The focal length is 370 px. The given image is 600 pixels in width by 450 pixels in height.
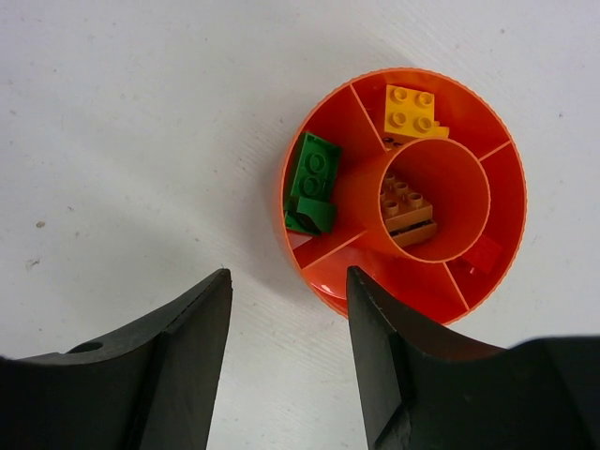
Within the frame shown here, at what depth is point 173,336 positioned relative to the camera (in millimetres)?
82

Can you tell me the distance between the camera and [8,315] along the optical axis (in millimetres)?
255

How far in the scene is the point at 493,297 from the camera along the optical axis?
32.5 centimetres

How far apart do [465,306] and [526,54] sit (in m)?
0.249

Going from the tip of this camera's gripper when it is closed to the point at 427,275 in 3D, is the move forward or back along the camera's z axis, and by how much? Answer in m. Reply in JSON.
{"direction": "forward", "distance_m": 0.086}

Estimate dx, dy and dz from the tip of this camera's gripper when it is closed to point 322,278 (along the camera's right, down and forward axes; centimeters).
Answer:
(2.1, 2.0, 13.5)

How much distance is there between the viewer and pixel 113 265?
0.266 meters

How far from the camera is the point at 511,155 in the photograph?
0.219m

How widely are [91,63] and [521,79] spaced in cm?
34.9

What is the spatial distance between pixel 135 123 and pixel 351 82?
16.2 centimetres

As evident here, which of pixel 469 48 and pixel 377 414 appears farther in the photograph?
pixel 469 48

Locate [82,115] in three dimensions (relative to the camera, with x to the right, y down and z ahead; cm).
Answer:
(-15.5, -7.9, 25.9)

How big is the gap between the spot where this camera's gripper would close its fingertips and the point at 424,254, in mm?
89

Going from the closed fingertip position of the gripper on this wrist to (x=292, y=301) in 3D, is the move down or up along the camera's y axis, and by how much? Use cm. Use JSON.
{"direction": "down", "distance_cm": 3.9}

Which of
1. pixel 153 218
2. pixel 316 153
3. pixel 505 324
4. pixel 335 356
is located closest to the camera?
pixel 316 153

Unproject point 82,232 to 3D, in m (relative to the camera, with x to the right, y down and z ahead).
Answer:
(-0.156, 0.004, 0.262)

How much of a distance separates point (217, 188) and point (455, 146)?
0.554 ft

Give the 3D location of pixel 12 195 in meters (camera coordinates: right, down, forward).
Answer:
(-0.200, -0.022, 0.253)

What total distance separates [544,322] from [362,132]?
0.265m

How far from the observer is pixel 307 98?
28.9 centimetres

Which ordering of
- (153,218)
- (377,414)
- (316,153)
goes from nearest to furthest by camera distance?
(377,414), (316,153), (153,218)

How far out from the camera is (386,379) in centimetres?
7.7

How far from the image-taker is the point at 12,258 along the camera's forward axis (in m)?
0.254

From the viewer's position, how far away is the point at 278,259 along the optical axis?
28.9cm

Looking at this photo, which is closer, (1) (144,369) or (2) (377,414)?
(1) (144,369)

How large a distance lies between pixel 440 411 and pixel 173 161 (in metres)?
0.256

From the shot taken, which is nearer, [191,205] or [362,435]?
[191,205]
